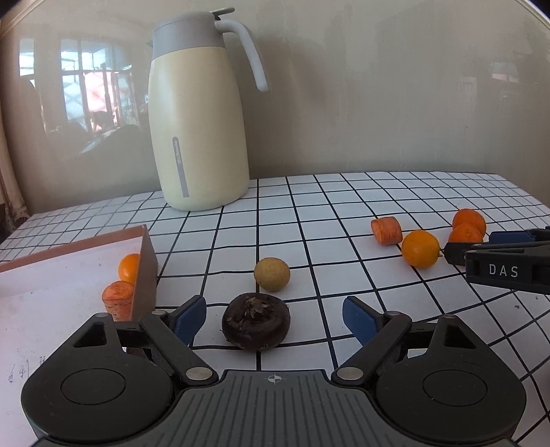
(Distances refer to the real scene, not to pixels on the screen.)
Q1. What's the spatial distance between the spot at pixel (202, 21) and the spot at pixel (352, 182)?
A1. Just about 32.7 cm.

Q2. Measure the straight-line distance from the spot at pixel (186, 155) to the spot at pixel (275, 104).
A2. Around 19.9 cm, point to point.

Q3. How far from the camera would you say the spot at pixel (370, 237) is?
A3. The spot at pixel (370, 237) sits about 26.3 cm away.

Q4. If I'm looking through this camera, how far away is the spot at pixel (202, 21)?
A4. 22.6 cm, roughly.

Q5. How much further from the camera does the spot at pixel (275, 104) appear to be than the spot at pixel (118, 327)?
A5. It's 32.1 cm farther away.

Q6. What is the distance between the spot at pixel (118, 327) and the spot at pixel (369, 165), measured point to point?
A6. My estimate is 48.4 cm.

